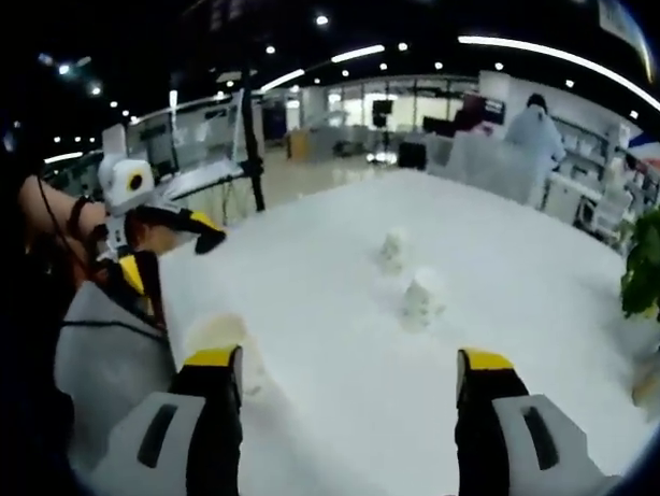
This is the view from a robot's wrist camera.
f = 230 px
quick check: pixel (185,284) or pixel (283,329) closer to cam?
pixel (283,329)
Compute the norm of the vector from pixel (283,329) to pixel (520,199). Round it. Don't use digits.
one hundred six centimetres
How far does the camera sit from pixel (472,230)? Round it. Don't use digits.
fifty-four centimetres
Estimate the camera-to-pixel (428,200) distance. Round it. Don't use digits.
seventy-three centimetres
